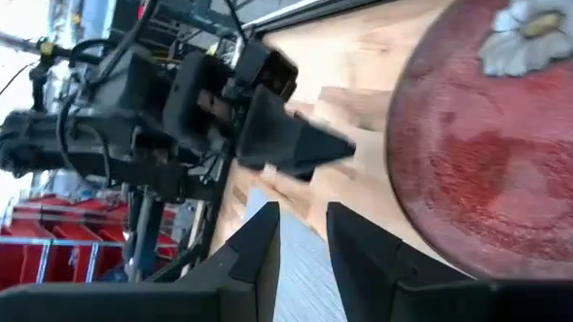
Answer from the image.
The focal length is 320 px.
the point at [75, 219] depth estimate (metres): 2.634
the point at [116, 204] depth estimate (metres): 3.127
the point at [80, 216] depth estimate (metres): 2.696
the point at [404, 181] depth estimate (metres): 0.260
